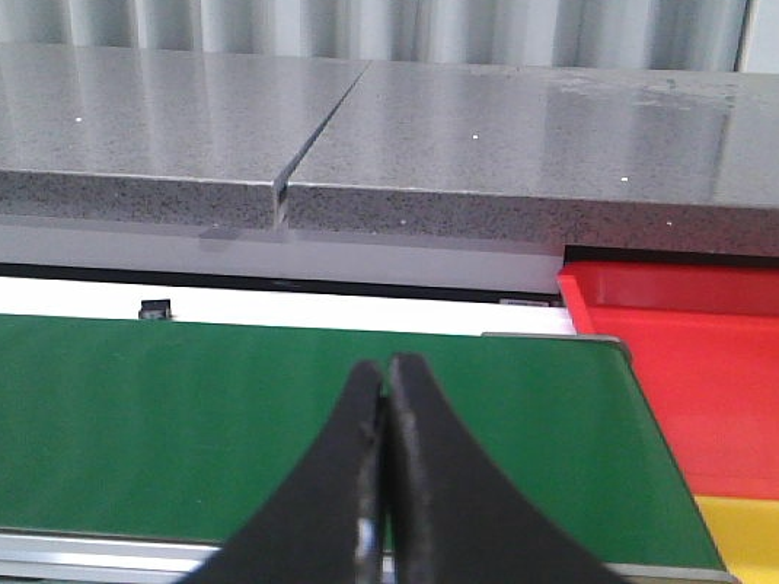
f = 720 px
To line the gripper up with the yellow tray at (770, 541), it needs to move 174 millimetres right.
In the gripper's camera frame, the direction toward the yellow tray at (770, 541) is down.
The axial distance from the jaws to the yellow tray at (770, 541) is 162 millimetres.
